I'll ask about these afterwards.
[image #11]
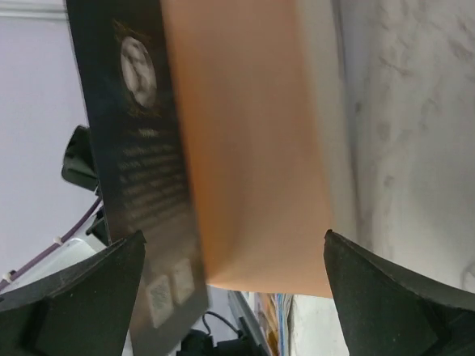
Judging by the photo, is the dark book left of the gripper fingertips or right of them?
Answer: left
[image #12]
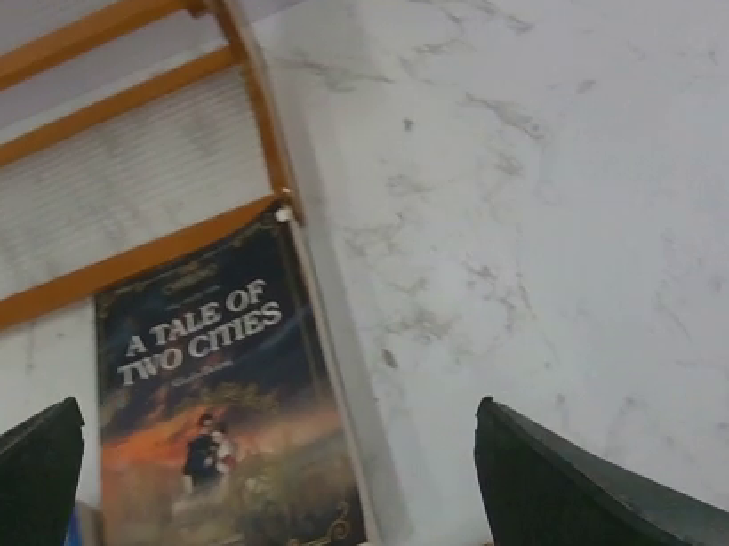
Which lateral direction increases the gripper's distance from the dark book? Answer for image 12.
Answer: right
